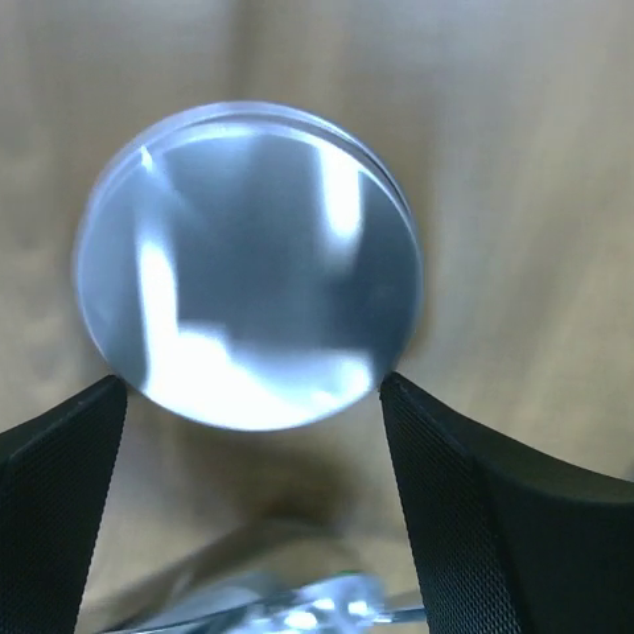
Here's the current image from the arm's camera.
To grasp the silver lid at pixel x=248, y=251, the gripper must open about 84 millimeters.
